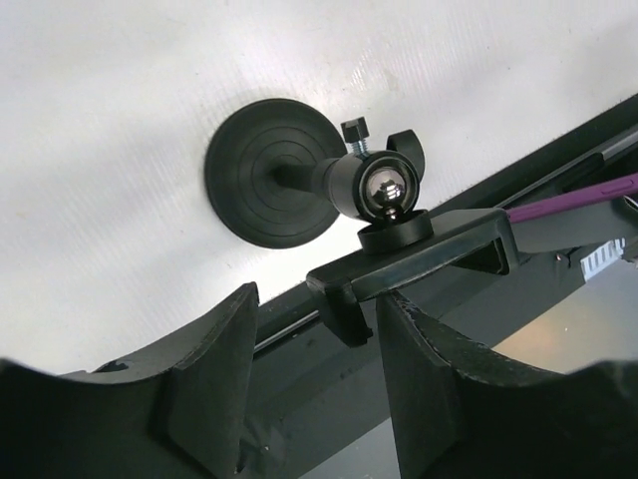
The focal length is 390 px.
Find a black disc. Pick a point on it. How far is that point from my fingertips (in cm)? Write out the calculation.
Where the fingertips would meet: pixel (316, 290), depth ≈ 14.9 cm
Black disc: pixel (271, 134), depth ≈ 28.4 cm
Forward = object depth - fingertip depth = 28.4 - 14.9 = 13.5 cm
Right of the fingertips ≈ -3.4 cm
Down from the fingertips ≈ -9.8 cm
Straight-line distance = √(forward² + right² + down²) = √(13.5² + (-3.4)² + (-9.8)²) = 17.0 cm
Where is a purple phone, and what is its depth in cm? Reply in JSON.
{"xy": [621, 187], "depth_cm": 16.1}
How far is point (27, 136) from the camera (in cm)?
24.5
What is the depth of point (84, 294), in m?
0.273
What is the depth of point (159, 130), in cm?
26.9
